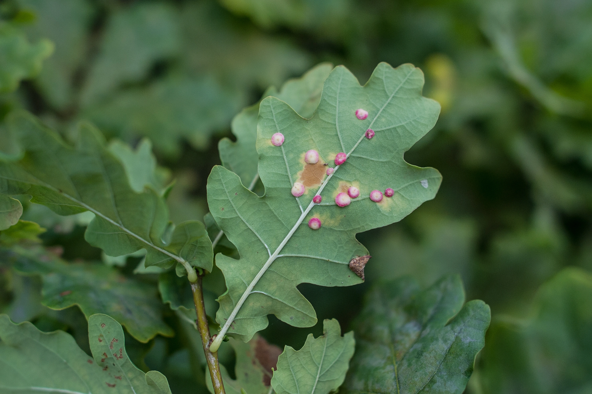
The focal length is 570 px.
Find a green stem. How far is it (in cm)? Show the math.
Pixel: (205, 336)
Edge pixels: (197, 275), (218, 393)
Apparent size = √((218 - 197)² + (393 - 275)²) = 120 px
Real size ≈ 3.8 cm
Depth = focal length · real size / apparent size = 570 · 3.8 / 120 = 18.1 cm
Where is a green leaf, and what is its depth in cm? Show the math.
Pixel: (290, 215)
Edge pixels: (212, 345), (414, 68)
Apparent size = √((414 - 212)² + (345 - 68)²) = 343 px
Real size ≈ 11.0 cm
Depth = focal length · real size / apparent size = 570 · 11.0 / 343 = 18.3 cm
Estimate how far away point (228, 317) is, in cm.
18.1
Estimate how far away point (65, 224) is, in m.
0.242
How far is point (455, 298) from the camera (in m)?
0.203
